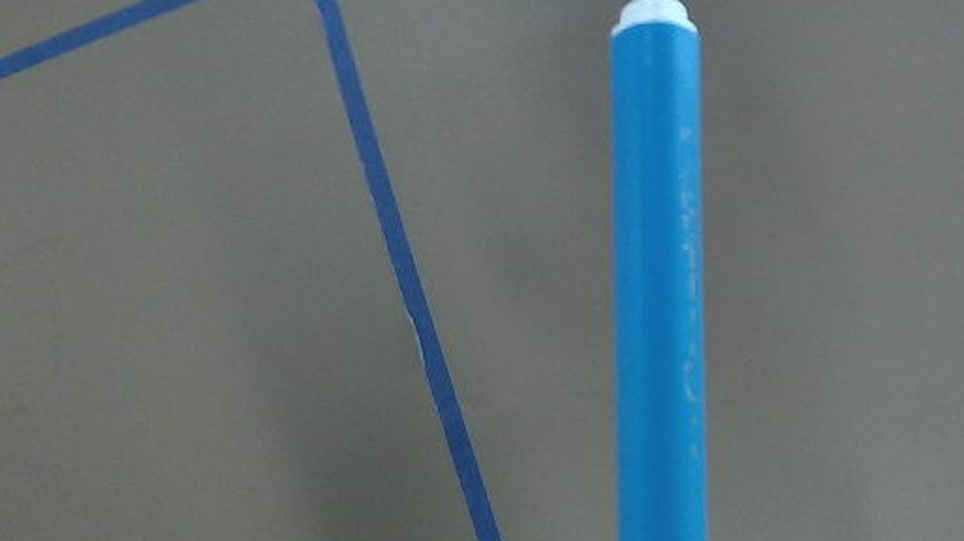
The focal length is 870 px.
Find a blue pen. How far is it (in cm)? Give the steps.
Location: (656, 46)
Edges: (618, 364), (703, 363)
Apparent size = √((703 − 618)² + (364 − 363)²) = 85 px
Real size ≈ 1.4 cm
Distance from the camera = focal length × real size / apparent size = 870 × 1.4 / 85 = 14.3 cm
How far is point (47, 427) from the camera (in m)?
0.43
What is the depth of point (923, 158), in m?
0.35
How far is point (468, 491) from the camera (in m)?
0.38
